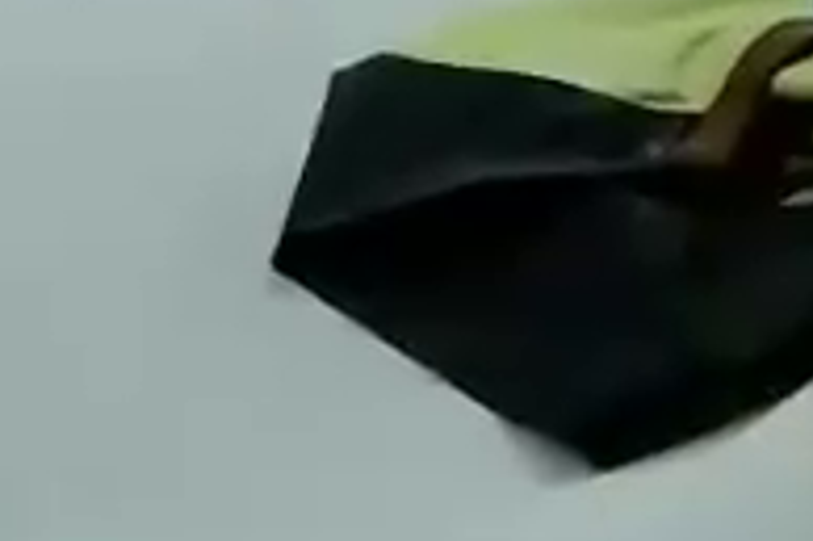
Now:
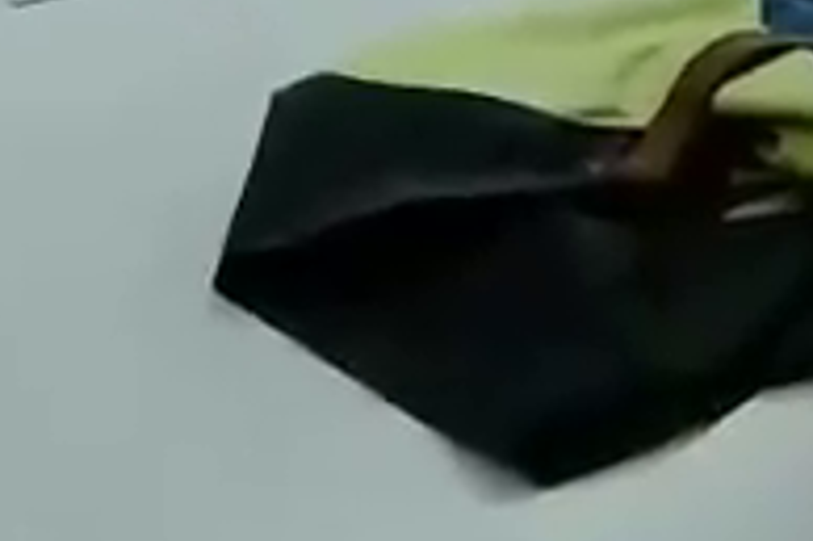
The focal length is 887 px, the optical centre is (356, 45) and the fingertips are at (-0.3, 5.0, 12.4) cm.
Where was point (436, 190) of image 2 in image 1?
[498, 172]
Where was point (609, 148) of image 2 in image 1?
[669, 132]
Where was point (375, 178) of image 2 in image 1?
[437, 159]
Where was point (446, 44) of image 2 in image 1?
[504, 26]
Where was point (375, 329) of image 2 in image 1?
[433, 309]
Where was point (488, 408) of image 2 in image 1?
[545, 390]
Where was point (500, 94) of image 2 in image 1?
[561, 77]
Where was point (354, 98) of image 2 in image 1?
[414, 79]
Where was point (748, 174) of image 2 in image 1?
[804, 160]
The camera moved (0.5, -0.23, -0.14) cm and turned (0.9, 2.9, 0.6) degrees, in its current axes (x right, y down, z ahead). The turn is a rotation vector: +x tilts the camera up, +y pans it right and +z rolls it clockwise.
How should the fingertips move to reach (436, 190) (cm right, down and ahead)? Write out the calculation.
Match in image 1: (498, 172)
Lens distortion: too large to triangulate
Estimated depth ≈ 27.3 cm
Right of the camera = (x − centre x) × depth ÷ focal length = (436 − 356) × 27.3 ÷ 887 = 2.5 cm
Down from the camera = (y − centre y) × depth ÷ focal length = (190 − 45) × 27.3 ÷ 887 = 4.5 cm
Offset = (right, down, depth) − fingertips = (2.5, 4.5, 27.3) − (-0.3, 5.0, 12.4) = (2.8, -0.5, 14.9) cm
If I closed now, would that point be between the fingertips? no
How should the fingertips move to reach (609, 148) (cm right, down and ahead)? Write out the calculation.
Match in image 1: (669, 132)
Lens distortion: too large to triangulate
Estimated depth ≈ 29.1 cm
Right of the camera ≈ 8.6 cm
Down from the camera ≈ 3.5 cm
Offset = (right, down, depth) − fingertips = (8.6, 3.5, 29.1) − (-0.3, 5.0, 12.4) = (8.9, -1.5, 16.7) cm
If I closed now, would that point be between the fingertips? no
